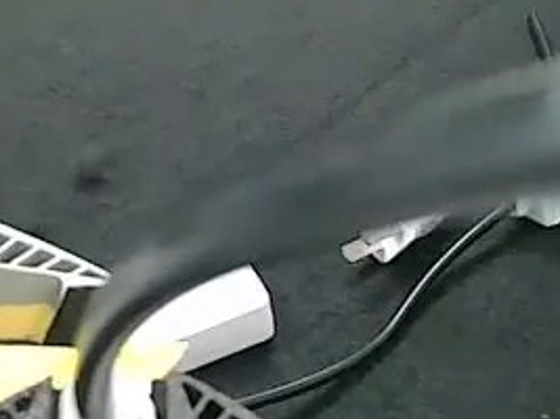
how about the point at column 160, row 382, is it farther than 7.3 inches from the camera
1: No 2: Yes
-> 1
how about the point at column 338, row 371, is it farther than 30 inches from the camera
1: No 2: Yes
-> 1
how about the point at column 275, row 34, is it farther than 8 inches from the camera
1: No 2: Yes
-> 2
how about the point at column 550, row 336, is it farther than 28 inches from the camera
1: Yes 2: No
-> 2
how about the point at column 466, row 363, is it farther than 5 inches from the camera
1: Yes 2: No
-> 1
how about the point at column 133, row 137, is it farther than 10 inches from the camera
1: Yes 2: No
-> 1
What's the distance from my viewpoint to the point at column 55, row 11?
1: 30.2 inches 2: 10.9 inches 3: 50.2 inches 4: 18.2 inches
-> 4
